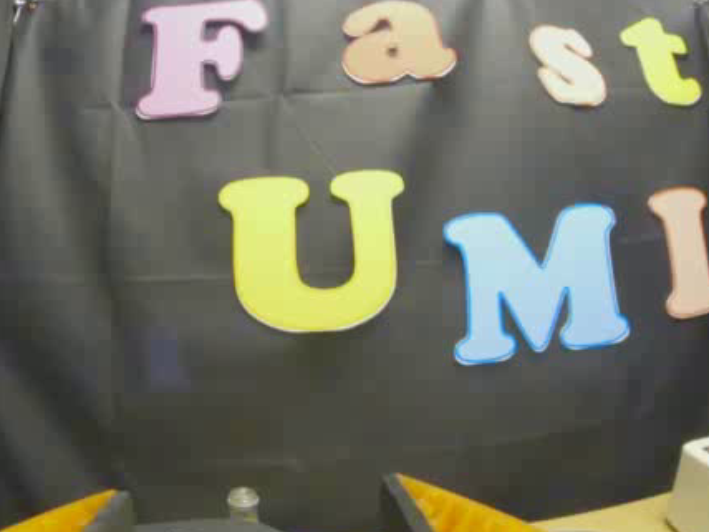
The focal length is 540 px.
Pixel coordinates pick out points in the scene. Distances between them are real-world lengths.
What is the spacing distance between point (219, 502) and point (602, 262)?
0.888m

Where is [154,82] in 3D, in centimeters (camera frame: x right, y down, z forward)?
(-42.9, -45.9, 103.6)

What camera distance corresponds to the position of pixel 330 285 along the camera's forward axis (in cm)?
96.4

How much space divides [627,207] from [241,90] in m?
0.866

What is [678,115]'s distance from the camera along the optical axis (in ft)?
3.508

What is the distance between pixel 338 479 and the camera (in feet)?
2.907

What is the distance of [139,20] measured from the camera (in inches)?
41.83

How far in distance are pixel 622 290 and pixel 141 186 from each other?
39.16 inches

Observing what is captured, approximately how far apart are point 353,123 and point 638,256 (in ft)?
2.188

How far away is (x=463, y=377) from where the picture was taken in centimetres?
93.4

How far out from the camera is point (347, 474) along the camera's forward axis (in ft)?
2.915

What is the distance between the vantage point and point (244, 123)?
3.359 ft

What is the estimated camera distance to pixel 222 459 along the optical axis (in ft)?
2.907

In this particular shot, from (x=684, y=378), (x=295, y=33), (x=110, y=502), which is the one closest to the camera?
(x=110, y=502)

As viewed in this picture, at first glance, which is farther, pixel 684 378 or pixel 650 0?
pixel 650 0

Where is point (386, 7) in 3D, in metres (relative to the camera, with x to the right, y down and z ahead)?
(0.099, -0.672, 1.097)

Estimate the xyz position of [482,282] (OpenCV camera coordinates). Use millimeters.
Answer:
(240, 37, 968)

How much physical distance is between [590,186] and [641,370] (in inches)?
17.04

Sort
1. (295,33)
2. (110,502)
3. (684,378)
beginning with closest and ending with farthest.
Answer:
(110,502), (684,378), (295,33)

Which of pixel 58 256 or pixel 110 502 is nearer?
pixel 110 502

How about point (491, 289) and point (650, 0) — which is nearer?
point (491, 289)

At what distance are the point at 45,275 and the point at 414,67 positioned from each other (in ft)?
3.016

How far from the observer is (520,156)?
102.5 cm
